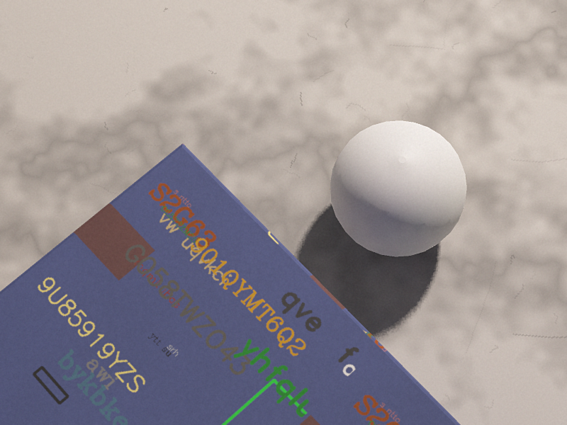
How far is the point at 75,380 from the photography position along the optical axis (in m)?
0.24

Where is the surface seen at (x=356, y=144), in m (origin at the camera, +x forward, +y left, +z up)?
(0.437, -0.023, 0.021)

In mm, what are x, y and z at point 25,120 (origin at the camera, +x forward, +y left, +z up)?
(482, 88, 31)

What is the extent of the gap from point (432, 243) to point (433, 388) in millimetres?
46

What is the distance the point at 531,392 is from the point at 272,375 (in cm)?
21.6

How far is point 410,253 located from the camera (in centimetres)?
44.0

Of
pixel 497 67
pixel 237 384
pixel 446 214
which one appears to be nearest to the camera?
pixel 237 384

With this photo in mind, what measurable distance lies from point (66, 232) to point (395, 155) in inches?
4.50

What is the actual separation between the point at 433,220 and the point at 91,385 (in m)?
0.20

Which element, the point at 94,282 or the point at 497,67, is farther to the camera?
the point at 497,67

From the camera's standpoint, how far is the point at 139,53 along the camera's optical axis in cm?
49.1

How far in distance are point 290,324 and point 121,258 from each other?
0.106 ft

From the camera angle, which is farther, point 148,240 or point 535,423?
point 535,423

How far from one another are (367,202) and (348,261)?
0.04m

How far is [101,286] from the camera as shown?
0.821ft

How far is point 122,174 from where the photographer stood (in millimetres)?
474

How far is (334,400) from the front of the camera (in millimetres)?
242

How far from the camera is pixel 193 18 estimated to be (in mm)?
497

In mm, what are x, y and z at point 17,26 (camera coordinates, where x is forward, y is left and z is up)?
(496, 93, 65)

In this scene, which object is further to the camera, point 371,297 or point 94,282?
point 371,297

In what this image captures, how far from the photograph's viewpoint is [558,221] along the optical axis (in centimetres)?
46.5

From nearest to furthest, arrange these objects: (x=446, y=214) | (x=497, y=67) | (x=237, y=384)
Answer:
1. (x=237, y=384)
2. (x=446, y=214)
3. (x=497, y=67)

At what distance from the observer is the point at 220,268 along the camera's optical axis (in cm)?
25.1
